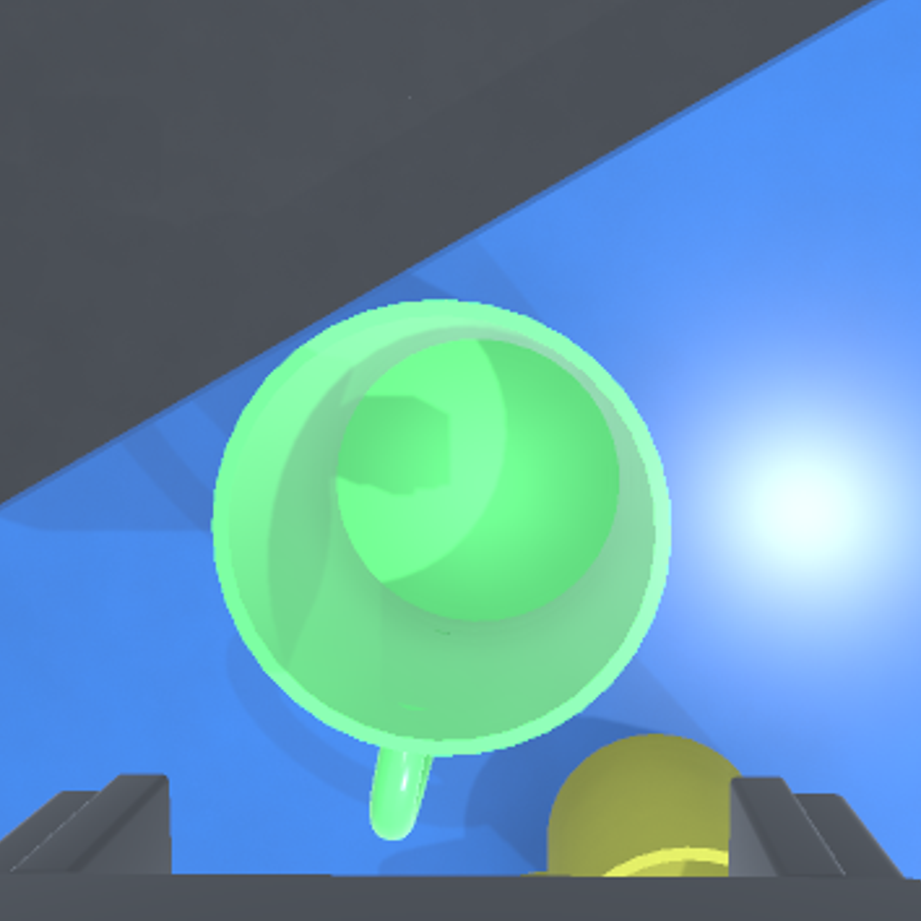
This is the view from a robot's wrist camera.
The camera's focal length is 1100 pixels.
Ignoring left-right and up-down, how far ahead of the fingers along the gripper's axis is the mug at [440, 534]? Report lengths in cm. Use a full sentence.
The forward distance from the fingertips along the tool axis to the mug at [440, 534] is 20.2 cm.
Lateral shift needed to align the end effector with point [336, 344]? Report lengths in cm. Use a full sentence.
Lining my fingers up with point [336, 344] takes a sideways move of 2.9 cm to the left.
I need the offset from my fingertips to point [854, 225] along my own left/right, up/down and forward/back axes. Report lengths in cm. Use a full sentence.
The gripper-frame move from the fingertips to point [854, 225] is 10.0 cm to the right, 9.8 cm up and 20.4 cm forward.
how to center the jaws on the mug at [440, 534]? left or right, up or down, how much
Report lengths in cm. Use a full sentence.
Lining the jaws up with the mug at [440, 534] requires a translation of 1.9 cm to the left and 0.9 cm up.
How much approach distance remains between the fingertips and point [336, 344]? Report lengths in cm. Use a full sentence.
The approach-axis offset between the TCP and point [336, 344] is 9.5 cm.
Are my fingertips within 10 cm of point [170, 602]?
No.
